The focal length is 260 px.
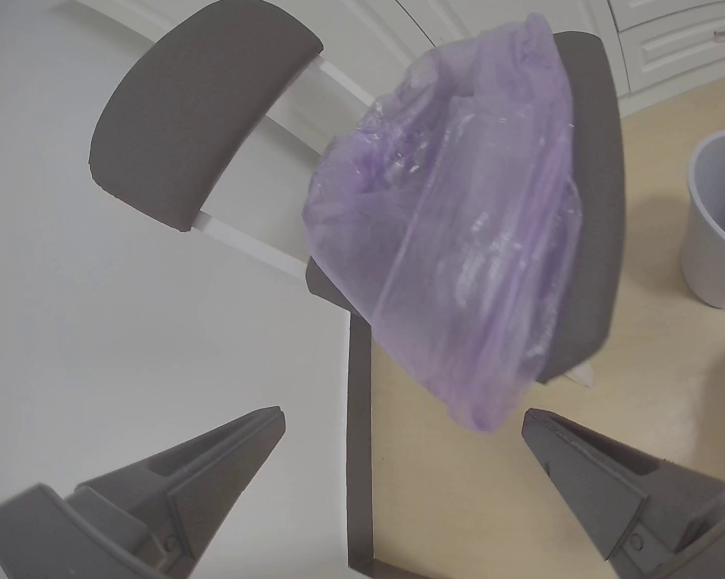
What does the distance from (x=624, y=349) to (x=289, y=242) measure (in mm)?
866

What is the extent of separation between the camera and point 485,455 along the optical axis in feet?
1.556

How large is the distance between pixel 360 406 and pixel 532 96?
0.788 m

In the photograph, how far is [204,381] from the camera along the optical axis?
1.641ft

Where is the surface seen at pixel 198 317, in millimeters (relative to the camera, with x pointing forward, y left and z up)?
(536, 360, -61)

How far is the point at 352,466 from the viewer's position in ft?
2.104

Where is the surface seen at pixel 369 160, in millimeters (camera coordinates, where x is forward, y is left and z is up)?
(261, -5, 136)

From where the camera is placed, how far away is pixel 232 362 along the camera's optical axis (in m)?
0.558

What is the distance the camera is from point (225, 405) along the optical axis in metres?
0.511

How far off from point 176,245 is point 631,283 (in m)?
0.977

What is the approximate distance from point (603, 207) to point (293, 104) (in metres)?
0.669

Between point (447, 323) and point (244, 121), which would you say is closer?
point (447, 323)

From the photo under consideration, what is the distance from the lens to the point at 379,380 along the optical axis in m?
0.784

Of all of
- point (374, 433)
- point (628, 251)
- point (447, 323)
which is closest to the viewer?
point (447, 323)

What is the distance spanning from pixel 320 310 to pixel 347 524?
23.58 inches

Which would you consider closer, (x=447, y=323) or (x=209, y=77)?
(x=447, y=323)

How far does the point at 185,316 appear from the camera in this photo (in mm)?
517

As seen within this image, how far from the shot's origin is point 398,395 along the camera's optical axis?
2.325 ft

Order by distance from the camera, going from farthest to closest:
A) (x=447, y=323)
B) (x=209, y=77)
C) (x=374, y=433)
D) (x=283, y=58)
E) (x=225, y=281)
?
1. (x=374, y=433)
2. (x=225, y=281)
3. (x=283, y=58)
4. (x=209, y=77)
5. (x=447, y=323)

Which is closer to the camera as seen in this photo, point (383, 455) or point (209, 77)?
point (209, 77)

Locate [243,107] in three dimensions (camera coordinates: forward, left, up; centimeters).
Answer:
(30.5, 17.0, 24.5)

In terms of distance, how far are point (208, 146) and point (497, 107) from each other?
1.082 ft

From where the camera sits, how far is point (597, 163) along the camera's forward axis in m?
0.122
